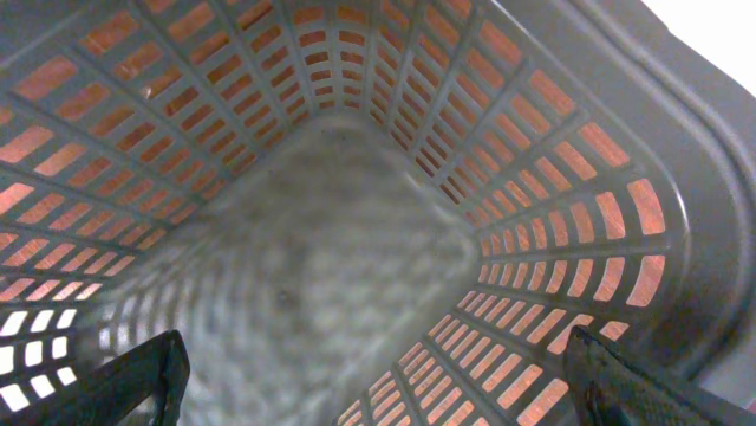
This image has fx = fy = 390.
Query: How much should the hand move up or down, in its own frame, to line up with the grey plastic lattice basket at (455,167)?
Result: 3.5 centimeters down
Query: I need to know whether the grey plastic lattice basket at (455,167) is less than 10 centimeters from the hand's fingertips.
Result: no
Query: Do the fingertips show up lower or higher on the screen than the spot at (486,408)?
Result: higher
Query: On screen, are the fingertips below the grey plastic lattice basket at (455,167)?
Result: yes
